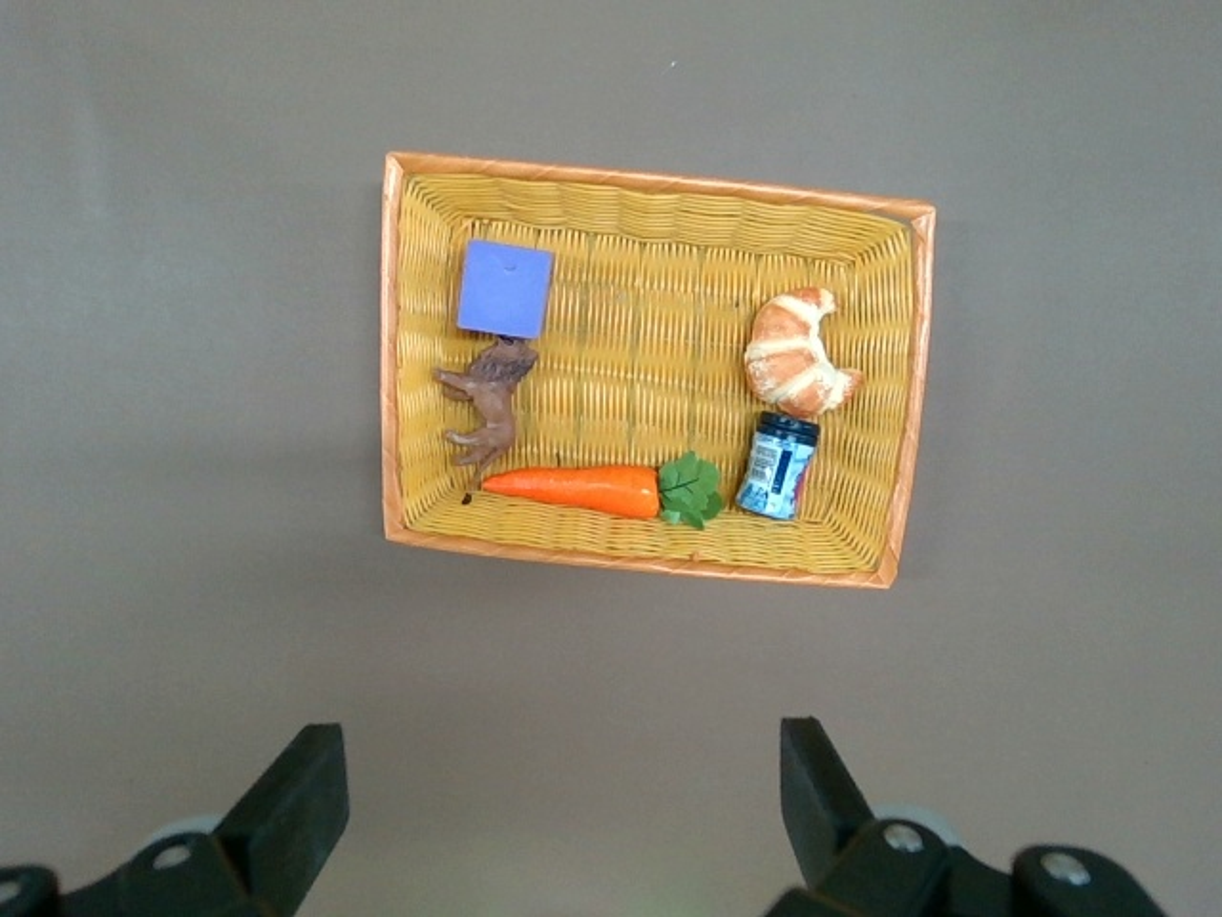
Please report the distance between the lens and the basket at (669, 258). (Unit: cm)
57.9 centimeters from the camera.
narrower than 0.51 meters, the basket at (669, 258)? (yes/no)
yes
